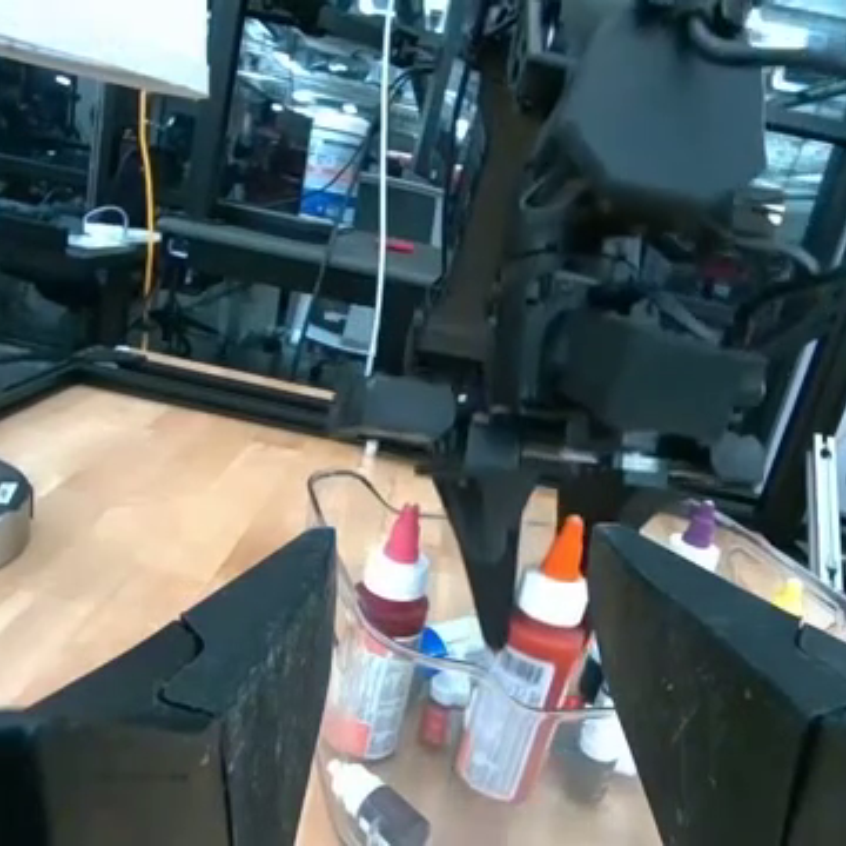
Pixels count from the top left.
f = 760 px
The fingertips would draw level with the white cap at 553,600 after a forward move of 15.0 centimetres.
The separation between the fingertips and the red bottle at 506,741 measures 23.5 centimetres.
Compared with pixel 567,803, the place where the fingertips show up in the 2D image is higher.
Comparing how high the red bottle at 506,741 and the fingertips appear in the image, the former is lower.
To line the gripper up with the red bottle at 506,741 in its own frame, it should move 3.3 centimetres right and 17.2 centimetres down.
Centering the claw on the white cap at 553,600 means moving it 4.6 centimetres right and 10.1 centimetres down.
